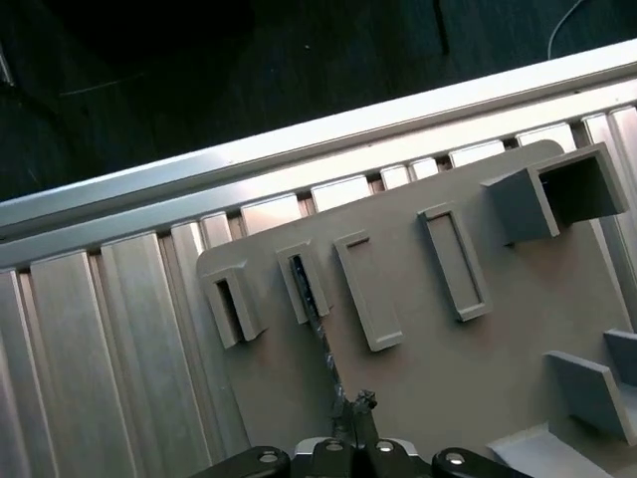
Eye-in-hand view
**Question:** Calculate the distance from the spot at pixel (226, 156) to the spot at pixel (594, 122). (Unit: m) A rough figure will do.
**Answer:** Around 0.21m.

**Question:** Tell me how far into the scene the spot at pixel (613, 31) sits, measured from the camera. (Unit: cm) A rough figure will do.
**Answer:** Roughly 108cm.

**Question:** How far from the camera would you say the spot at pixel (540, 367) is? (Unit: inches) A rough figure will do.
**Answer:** Roughly 8in.

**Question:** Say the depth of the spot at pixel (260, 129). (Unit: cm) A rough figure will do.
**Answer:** Looks like 103cm.

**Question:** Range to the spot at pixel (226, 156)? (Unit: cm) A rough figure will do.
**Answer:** About 21cm.

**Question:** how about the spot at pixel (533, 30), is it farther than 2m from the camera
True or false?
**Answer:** False.

